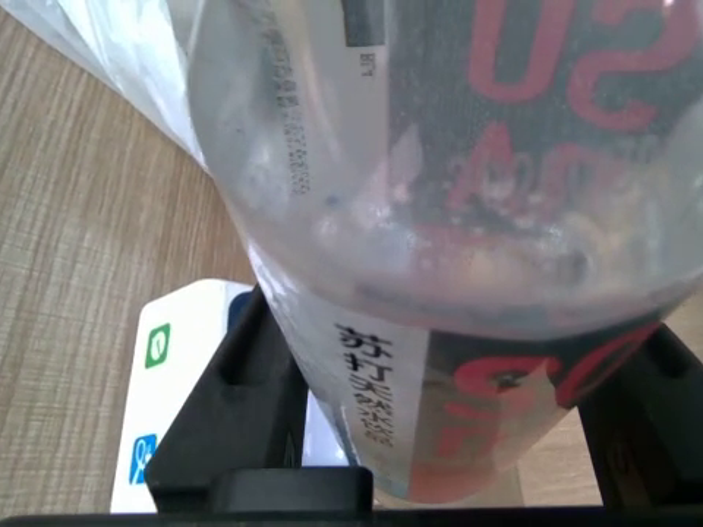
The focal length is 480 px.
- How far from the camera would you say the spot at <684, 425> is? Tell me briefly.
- Roughly 2.7 inches from the viewpoint.
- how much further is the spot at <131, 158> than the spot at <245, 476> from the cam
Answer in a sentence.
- That's about 7.2 inches.
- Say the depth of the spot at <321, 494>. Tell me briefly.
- Close to 2.5 inches.
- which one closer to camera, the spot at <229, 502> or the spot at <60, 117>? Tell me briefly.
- The spot at <229, 502>.
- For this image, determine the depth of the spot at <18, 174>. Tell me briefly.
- 8.2 inches.
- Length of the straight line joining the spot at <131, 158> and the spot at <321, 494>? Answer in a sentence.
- It comes to 9.0 inches.
